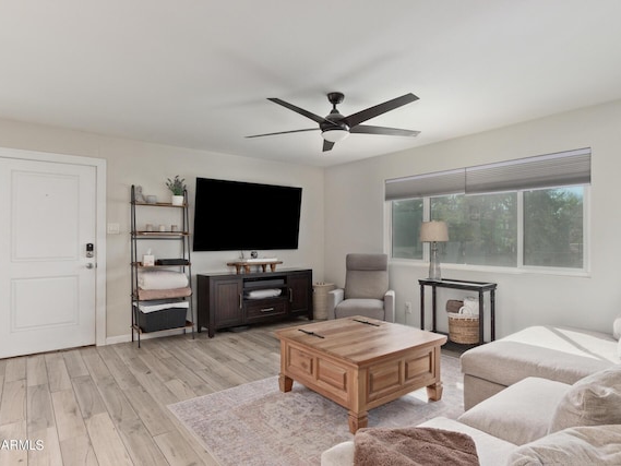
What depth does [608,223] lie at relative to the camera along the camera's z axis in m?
3.24

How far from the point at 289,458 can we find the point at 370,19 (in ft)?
8.05

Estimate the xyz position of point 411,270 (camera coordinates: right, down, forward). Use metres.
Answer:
(1.32, 0.48, 4.89)

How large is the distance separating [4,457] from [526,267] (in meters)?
4.41

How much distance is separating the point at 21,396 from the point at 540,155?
497cm

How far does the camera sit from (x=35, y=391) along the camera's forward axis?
3028mm

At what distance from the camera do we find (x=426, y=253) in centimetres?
484

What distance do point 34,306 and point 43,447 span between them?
228cm

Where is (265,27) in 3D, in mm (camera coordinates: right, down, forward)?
(-253, -1163, 2145)

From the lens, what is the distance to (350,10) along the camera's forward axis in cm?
197

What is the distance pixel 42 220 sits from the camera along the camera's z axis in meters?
4.01

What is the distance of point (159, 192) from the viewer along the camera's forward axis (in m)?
4.71

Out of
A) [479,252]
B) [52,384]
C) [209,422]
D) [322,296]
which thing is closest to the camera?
[209,422]

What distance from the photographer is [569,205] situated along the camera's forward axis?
361cm

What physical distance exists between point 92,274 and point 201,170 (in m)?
1.79

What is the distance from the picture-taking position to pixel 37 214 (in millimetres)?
3984

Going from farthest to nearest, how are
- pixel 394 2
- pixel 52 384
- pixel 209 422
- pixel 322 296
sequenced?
pixel 322 296
pixel 52 384
pixel 209 422
pixel 394 2

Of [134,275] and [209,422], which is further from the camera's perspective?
[134,275]

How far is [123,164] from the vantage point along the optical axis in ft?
14.7

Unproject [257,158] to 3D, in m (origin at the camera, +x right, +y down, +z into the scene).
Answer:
(-0.78, -1.08, 5.51)

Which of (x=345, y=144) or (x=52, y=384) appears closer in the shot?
(x=52, y=384)

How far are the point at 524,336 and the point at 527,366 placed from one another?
26.4 inches

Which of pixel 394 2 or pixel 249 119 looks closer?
pixel 394 2
